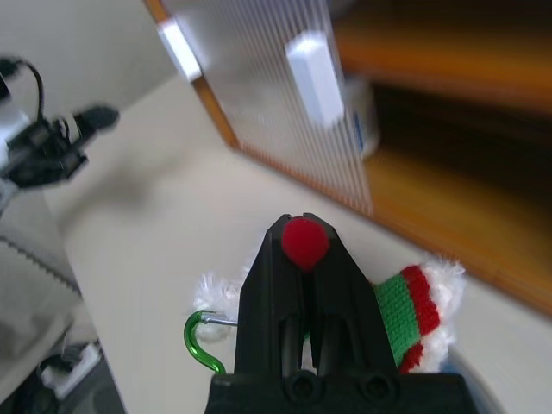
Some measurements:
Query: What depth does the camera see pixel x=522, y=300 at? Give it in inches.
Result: About 9.5 in
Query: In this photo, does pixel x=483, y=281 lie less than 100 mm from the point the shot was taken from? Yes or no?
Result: No
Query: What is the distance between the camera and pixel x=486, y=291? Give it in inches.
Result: About 10.1 in
